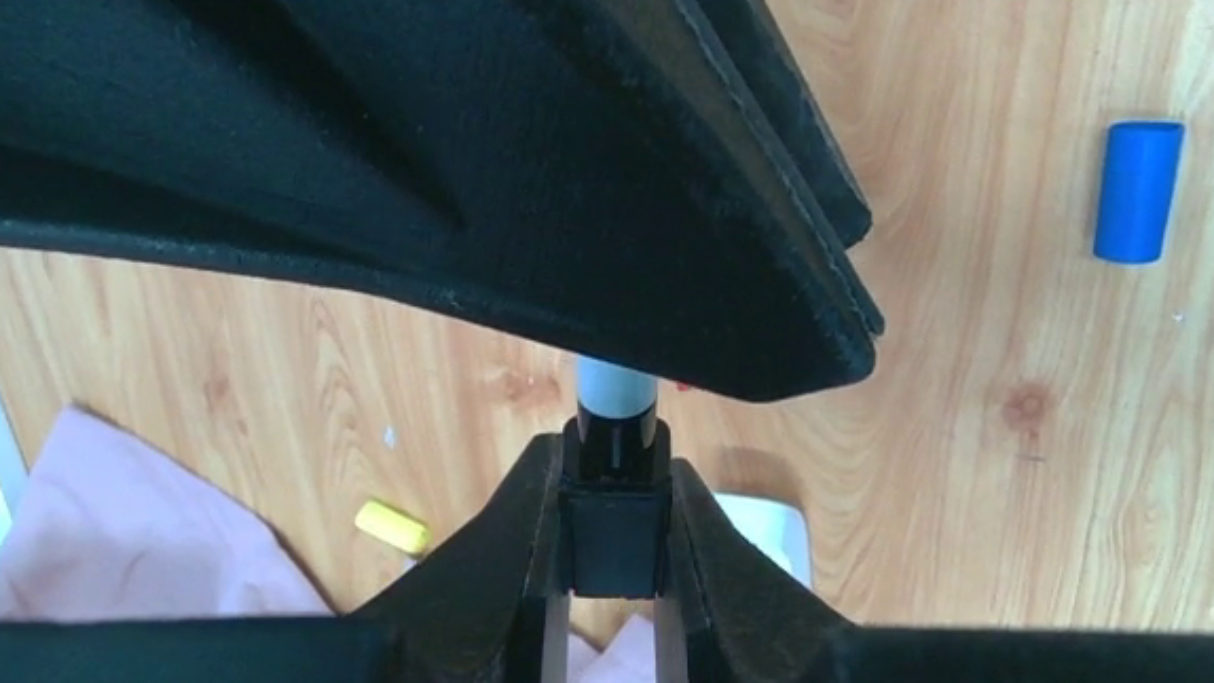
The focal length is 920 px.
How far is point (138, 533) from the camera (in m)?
0.50
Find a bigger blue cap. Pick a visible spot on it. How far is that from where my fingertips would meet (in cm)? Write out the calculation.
Where the fingertips would meet: at (614, 464), depth ≈ 14.9 cm
Bigger blue cap: at (1141, 161), depth ≈ 20.5 cm
Forward = object depth − fingertip depth = 20.5 − 14.9 = 5.6 cm
Right of the fingertips ≈ 11.9 cm
Down from the fingertips ≈ -6.1 cm
Distance = √(forward² + right² + down²) = √(5.6² + 11.9² + (-6.1)²) = 14.5 cm
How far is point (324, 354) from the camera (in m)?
0.38
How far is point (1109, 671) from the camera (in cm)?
3.3
